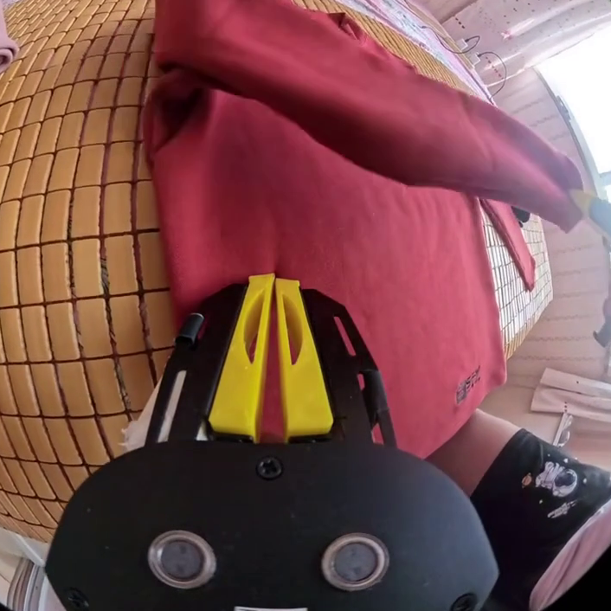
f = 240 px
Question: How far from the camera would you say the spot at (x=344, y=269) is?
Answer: Depth: 196 millimeters.

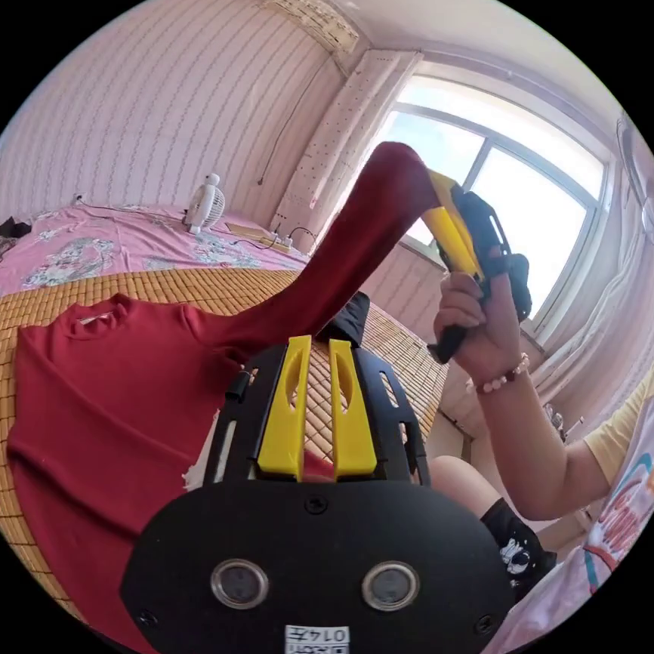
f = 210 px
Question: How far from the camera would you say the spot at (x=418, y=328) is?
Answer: Depth: 1480 millimeters.

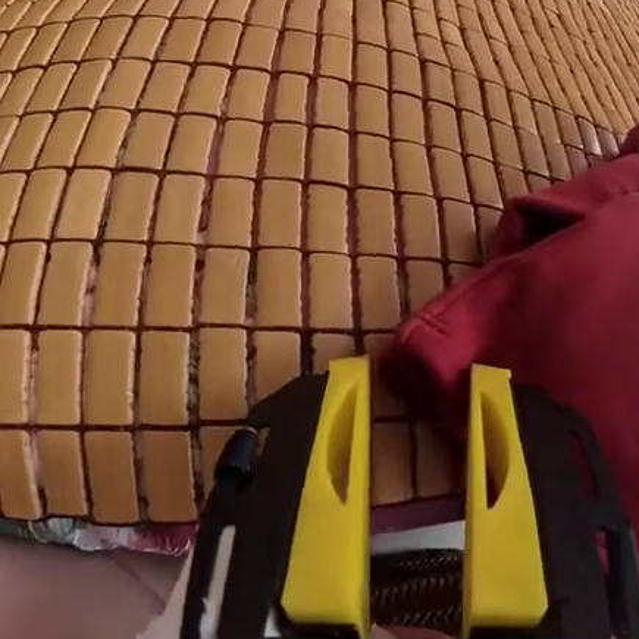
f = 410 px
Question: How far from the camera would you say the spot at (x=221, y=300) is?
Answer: Depth: 180 millimeters.

